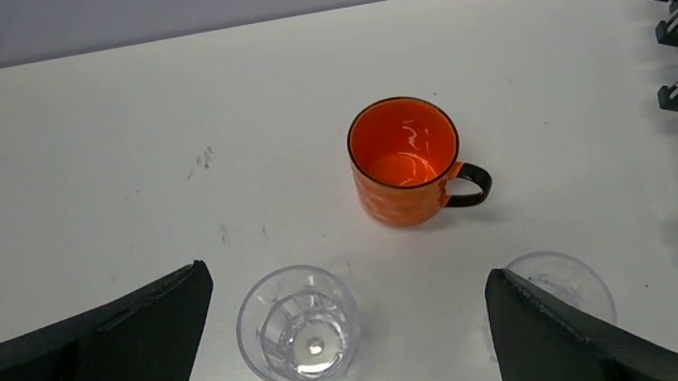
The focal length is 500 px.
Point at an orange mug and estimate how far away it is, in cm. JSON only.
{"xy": [402, 138], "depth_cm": 45.0}
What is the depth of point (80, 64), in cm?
55.8
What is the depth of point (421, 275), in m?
0.44
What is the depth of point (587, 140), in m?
0.49
